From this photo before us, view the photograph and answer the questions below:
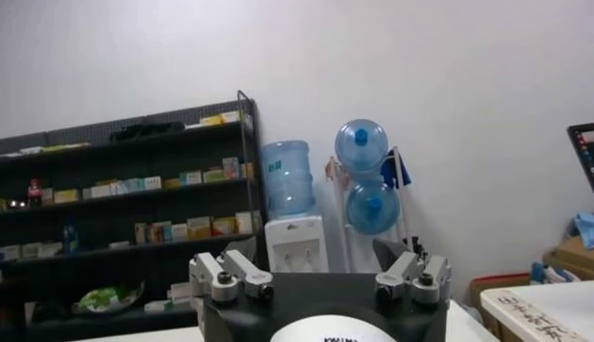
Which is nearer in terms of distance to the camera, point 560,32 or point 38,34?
point 560,32

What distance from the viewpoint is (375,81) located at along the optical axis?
77.27 inches

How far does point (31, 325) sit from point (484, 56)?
10.410ft

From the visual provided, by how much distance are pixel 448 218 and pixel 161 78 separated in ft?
6.90

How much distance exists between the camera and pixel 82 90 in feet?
7.03

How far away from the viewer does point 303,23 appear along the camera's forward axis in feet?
6.62

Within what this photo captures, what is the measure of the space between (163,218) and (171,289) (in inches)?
17.99

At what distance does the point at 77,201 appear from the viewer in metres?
1.83

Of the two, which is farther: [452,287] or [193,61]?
[193,61]

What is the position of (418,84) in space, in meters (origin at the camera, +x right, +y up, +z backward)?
(0.753, 0.576, -1.939)

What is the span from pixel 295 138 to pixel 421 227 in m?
0.97

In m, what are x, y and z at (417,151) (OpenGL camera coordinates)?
(0.739, 0.150, -1.923)

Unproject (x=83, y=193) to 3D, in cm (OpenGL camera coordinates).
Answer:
(-139.0, -12.1, -195.2)

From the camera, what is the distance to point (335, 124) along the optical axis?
1.98 metres

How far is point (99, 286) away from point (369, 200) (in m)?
1.85

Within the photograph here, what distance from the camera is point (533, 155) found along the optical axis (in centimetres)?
186.3

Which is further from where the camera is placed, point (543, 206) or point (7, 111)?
point (7, 111)

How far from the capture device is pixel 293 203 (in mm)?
1652

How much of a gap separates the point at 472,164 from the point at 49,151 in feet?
8.48

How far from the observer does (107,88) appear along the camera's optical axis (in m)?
2.13

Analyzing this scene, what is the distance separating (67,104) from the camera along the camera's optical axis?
2148 mm
